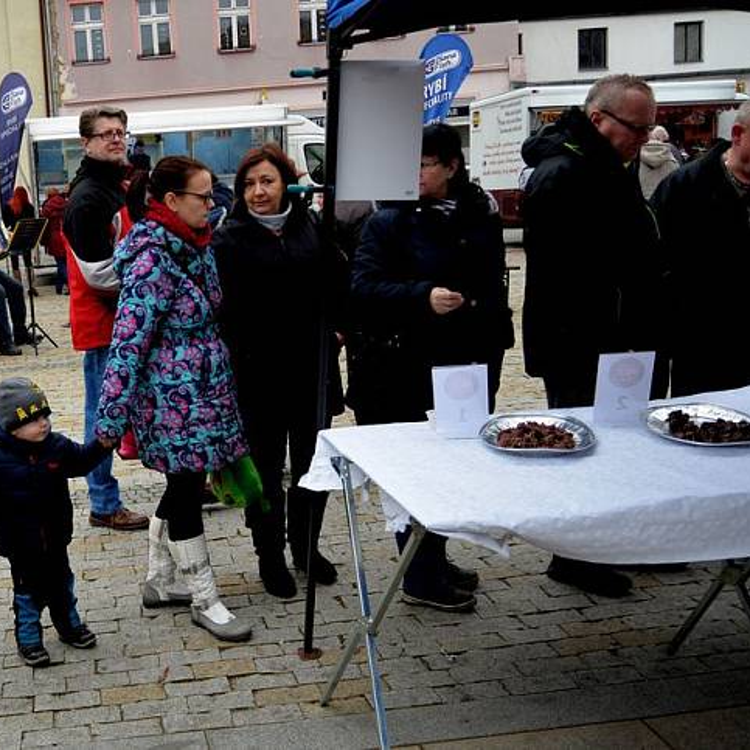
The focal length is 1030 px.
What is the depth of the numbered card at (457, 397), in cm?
329.5
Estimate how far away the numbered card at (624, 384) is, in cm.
337.9
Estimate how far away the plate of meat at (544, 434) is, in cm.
320.3
